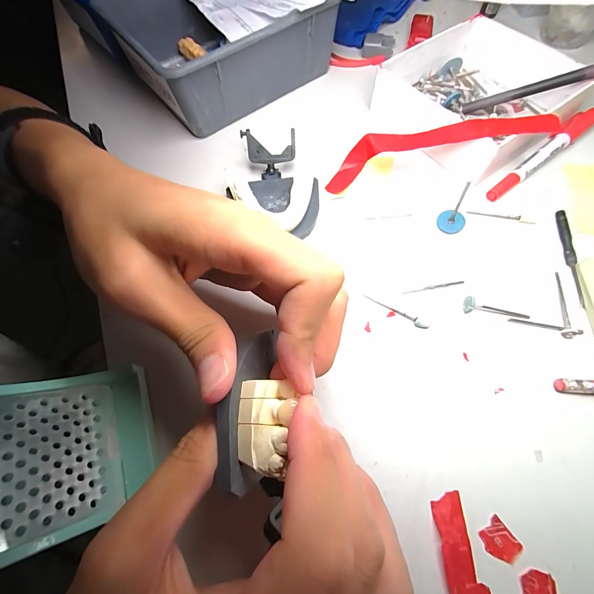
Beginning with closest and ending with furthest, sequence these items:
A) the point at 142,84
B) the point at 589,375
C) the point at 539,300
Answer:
the point at 589,375 → the point at 539,300 → the point at 142,84

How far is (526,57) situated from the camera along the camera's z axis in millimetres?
275

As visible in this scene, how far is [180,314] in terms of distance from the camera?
122 millimetres

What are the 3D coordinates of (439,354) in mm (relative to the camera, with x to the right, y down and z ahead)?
(90, 37, 193)

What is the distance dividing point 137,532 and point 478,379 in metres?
0.19

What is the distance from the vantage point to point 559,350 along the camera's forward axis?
18.9 cm

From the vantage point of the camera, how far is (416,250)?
0.23 metres

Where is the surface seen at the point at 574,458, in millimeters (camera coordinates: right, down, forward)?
(150, 88, 165)

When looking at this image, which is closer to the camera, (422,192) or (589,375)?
(589,375)

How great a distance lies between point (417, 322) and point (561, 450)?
3.92 inches

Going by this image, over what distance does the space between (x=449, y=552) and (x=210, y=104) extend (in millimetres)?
339

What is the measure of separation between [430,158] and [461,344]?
0.16 metres

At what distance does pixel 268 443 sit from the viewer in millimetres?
112

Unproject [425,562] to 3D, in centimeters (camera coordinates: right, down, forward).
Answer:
(6.3, 13.0, 14.9)

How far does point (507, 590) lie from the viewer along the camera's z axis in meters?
0.14

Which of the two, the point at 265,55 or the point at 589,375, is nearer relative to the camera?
the point at 589,375

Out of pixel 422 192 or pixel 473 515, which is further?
pixel 422 192

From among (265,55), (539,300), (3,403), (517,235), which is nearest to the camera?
(3,403)

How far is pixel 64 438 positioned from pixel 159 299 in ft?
0.34

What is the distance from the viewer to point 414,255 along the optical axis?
224 millimetres

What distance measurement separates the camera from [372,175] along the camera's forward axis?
0.26 metres

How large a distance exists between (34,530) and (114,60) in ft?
1.40

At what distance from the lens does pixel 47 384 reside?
162 mm
